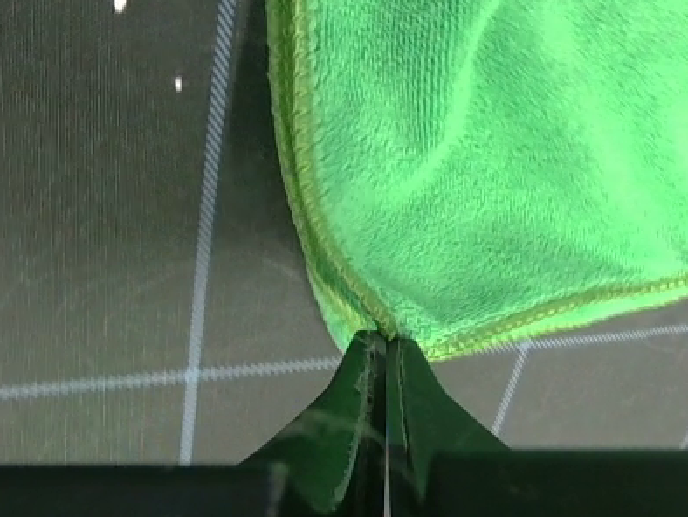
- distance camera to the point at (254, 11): 14 centimetres.
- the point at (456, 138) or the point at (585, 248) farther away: The point at (585, 248).
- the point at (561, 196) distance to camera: 18 centimetres.
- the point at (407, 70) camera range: 15 centimetres.
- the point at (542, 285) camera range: 19 centimetres.
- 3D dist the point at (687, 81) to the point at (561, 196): 5 centimetres.
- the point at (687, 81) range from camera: 18 centimetres.
